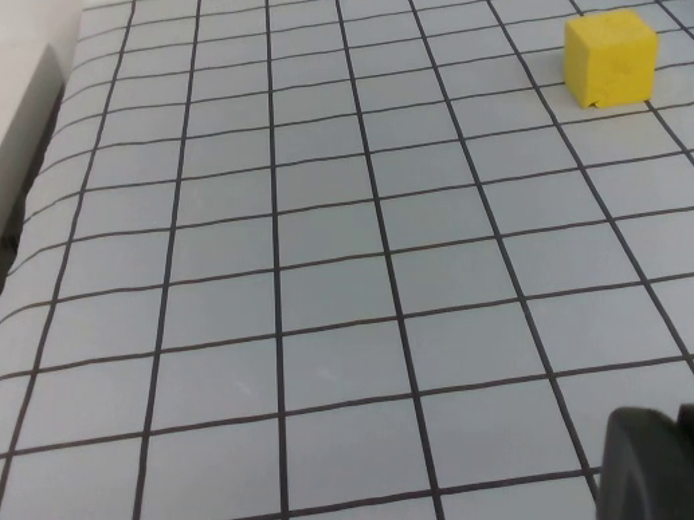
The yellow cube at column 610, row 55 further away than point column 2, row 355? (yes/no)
Yes
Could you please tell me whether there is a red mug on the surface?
No, there is no red mug on the surface.
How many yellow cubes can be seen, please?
One yellow cube.
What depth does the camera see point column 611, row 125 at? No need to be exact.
About 16 inches
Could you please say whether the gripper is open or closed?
I'm sorry, but too little of the gripper is in view to tell whether it is open or closed.
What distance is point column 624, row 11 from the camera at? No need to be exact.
About 17 inches
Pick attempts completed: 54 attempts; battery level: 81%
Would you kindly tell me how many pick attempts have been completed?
54 pick attempts have been completed.
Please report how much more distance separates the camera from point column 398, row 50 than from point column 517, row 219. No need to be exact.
About 5 inches
